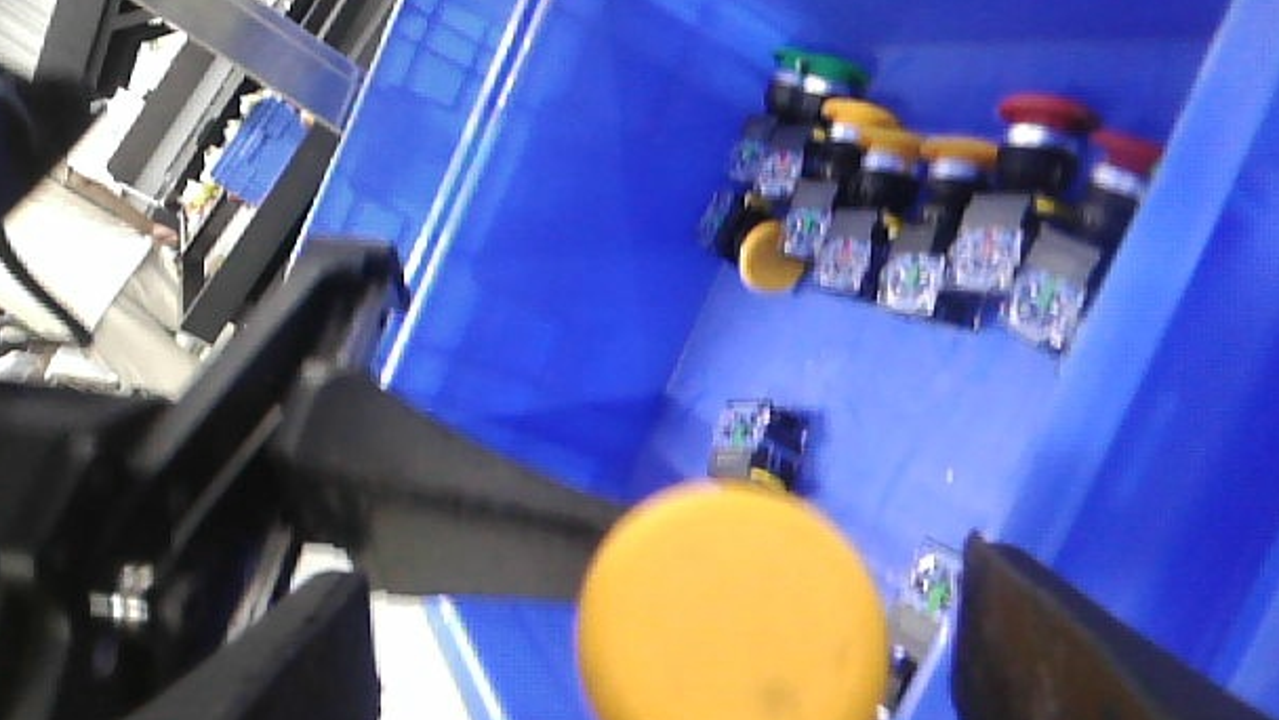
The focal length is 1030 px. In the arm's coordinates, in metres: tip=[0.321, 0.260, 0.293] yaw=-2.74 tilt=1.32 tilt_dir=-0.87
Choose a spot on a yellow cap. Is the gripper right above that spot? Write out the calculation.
Yellow cap: pixel (733, 647)
Spot straight below the gripper: (758, 675)
Gap right in the picture ≈ -0.002 m
Gap up in the picture ≈ 0.004 m
Picture right, in the arm's axes = (cos(yaw), sin(yaw)) = (cos(-2.74), sin(-2.74)) = (-0.920, -0.391)
Picture up, in the arm's axes = (-sin(yaw), cos(yaw)) = (0.391, -0.920)
Move = gap right × picture right + gap up × picture up = -0.002 × (-0.920, -0.391) + 0.004 × (0.391, -0.920) = (0.003, -0.003) m
New position = tip + move = (0.321, 0.260) + (0.003, -0.003) = (0.324, 0.257) m
Length of the move = √(0.003² + (-0.003)²) = 0.004 m
Lined up (within 0.02 m)? 0.004 < 0.02, so yes
